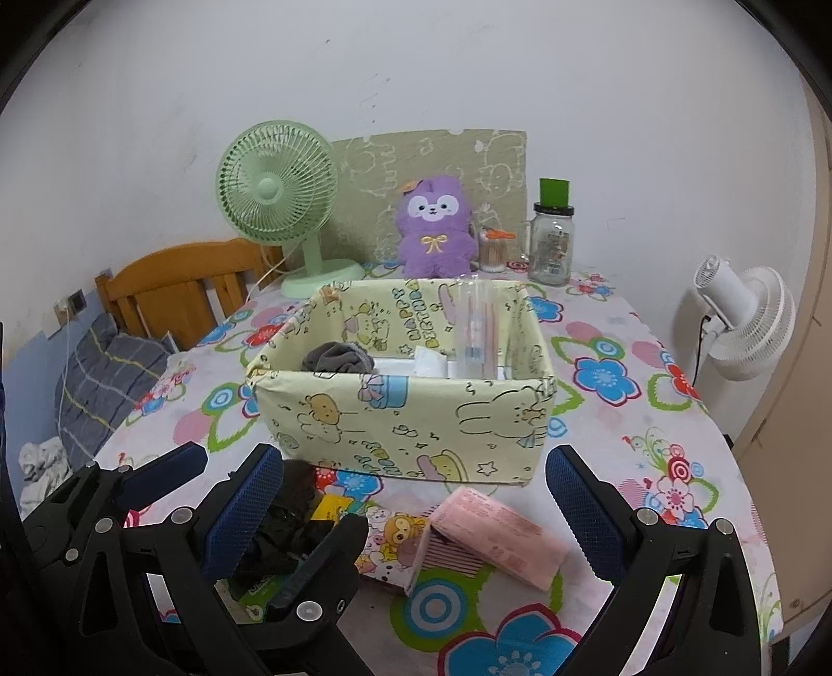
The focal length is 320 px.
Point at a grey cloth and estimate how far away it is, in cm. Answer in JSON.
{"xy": [330, 358], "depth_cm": 24.3}
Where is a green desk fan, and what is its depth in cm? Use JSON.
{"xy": [278, 172], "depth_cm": 39.1}
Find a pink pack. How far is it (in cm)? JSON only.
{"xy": [478, 522], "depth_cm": 18.5}
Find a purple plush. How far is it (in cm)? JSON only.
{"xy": [437, 245], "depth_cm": 51.9}
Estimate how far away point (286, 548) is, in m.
0.149
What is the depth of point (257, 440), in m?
0.271
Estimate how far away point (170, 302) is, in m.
0.792
